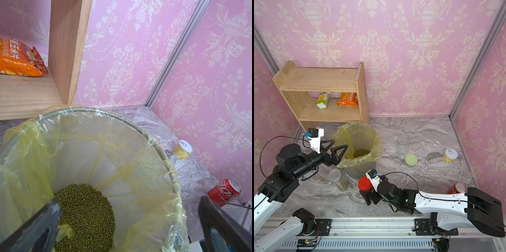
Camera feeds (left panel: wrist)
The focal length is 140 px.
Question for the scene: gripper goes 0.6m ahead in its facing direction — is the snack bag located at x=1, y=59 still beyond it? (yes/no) No.
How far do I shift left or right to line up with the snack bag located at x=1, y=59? Roughly 26.9cm to the left.
